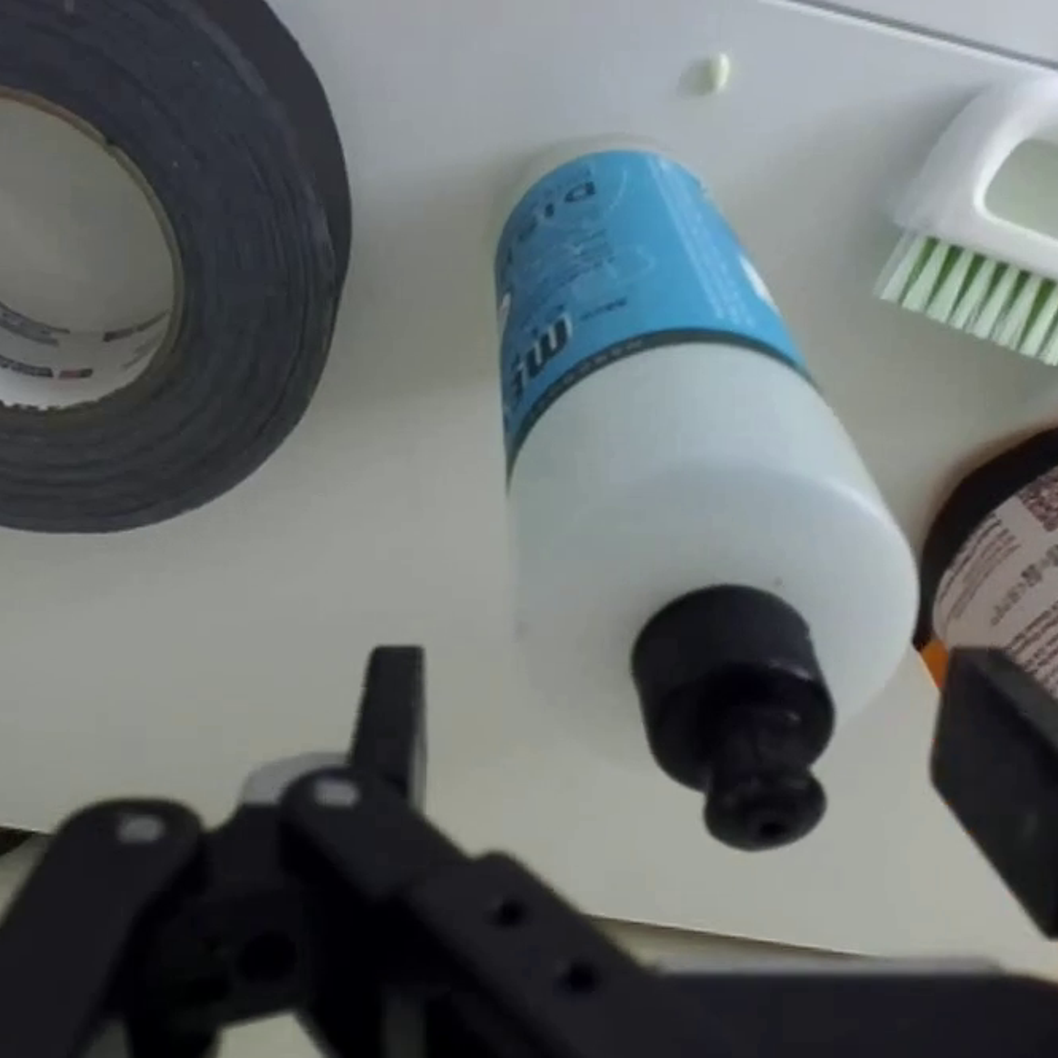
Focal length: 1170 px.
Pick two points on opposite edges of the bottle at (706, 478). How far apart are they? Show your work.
True size ≈ 5.7 cm
Edges: (517, 583), (830, 410)
Size in pixels = √((830 − 517)² + (583 − 410)²) = 358 px
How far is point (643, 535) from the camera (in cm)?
16.8
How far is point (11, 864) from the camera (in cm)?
47.4
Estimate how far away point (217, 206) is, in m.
0.266
